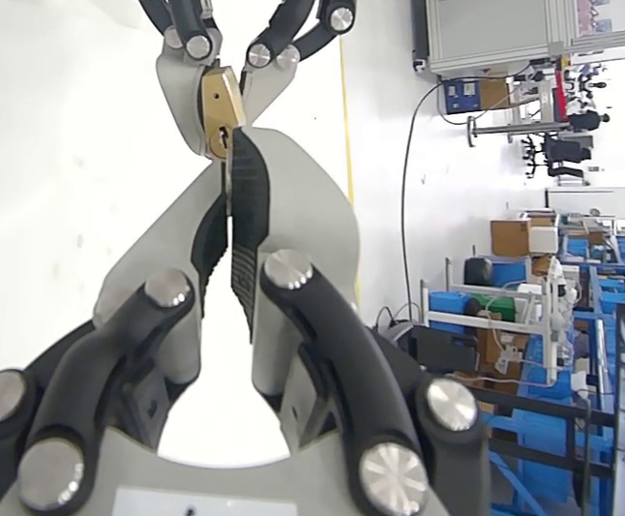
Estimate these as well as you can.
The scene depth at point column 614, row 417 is 2.28 meters.
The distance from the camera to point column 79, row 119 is 0.26 meters.
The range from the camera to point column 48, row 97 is 0.24 meters.
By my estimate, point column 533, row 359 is 3.23 meters from the camera.
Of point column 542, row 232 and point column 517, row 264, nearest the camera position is point column 517, row 264.
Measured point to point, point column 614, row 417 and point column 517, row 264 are 2.42 meters apart.
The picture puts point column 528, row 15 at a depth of 2.74 meters.
